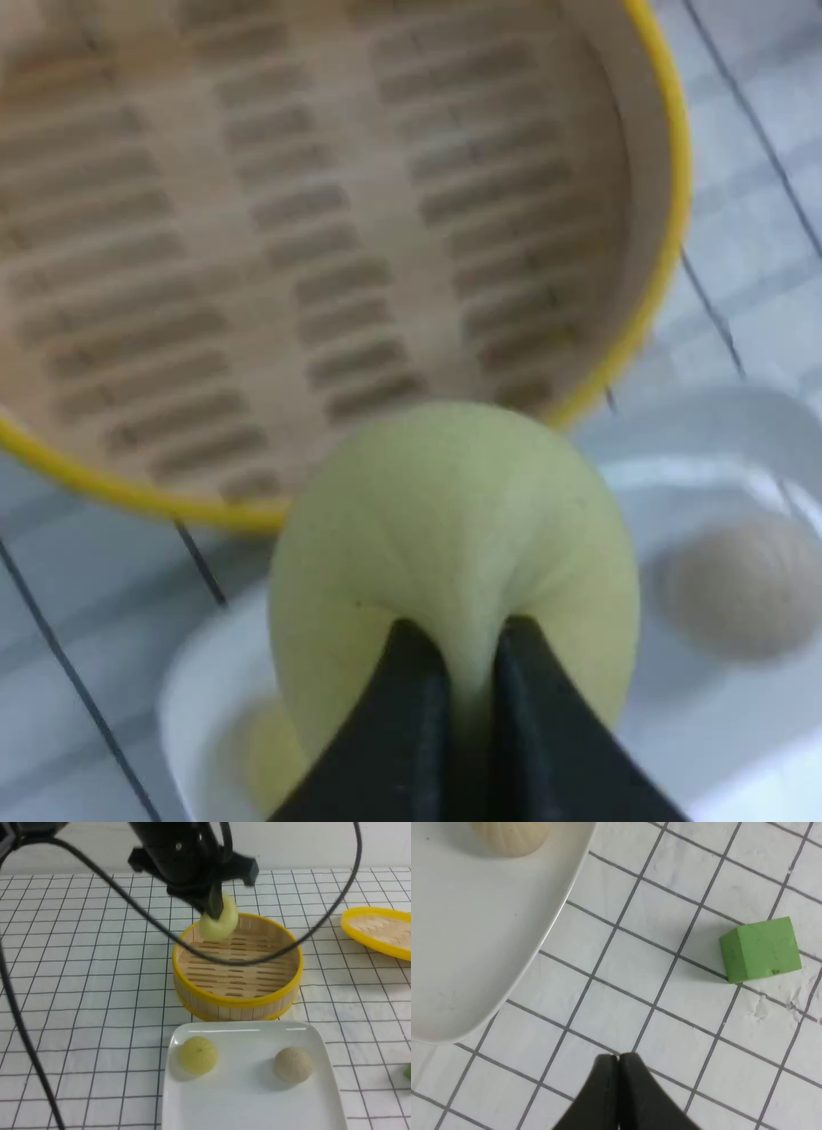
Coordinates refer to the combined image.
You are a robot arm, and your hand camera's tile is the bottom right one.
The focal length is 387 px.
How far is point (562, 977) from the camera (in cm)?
27.3
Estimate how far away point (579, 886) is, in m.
0.282
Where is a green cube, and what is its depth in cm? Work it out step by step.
Position in the image: (761, 949)
Edges: (722, 957), (797, 943)
Span in the image = √((797 - 722)² + (957 - 943)²) = 76 px
Physical span ≈ 4.8 cm
Distance from the camera = focal length × physical span / span in the image = 387 × 4.8 / 76 = 24.4 cm
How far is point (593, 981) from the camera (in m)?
0.273
